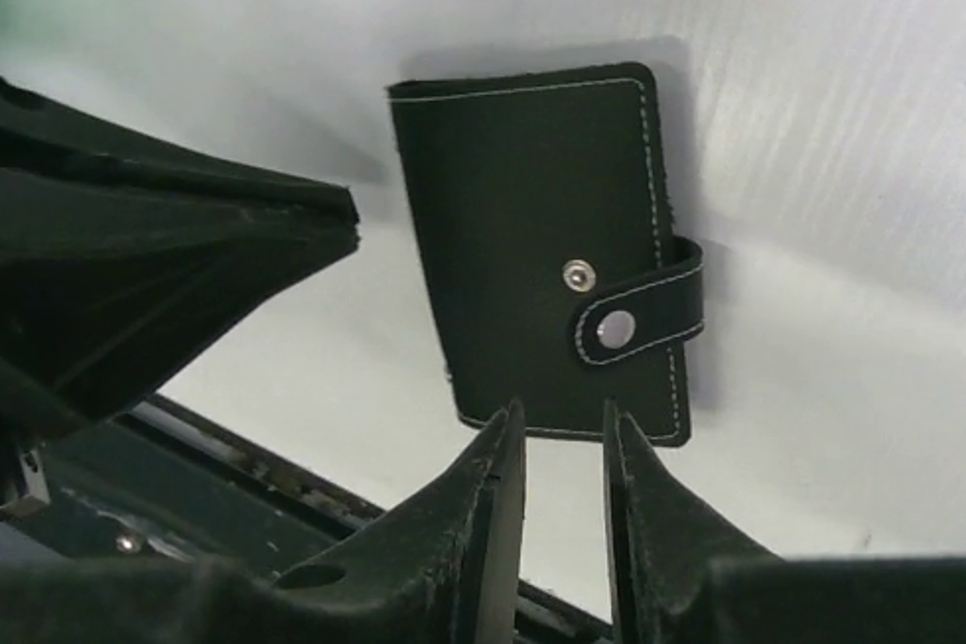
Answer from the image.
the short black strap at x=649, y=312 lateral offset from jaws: right: 2 centimetres
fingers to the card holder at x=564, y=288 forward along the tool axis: 6 centimetres
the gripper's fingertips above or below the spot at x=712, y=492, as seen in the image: above
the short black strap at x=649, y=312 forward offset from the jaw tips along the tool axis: 4 centimetres
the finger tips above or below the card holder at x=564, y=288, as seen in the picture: below
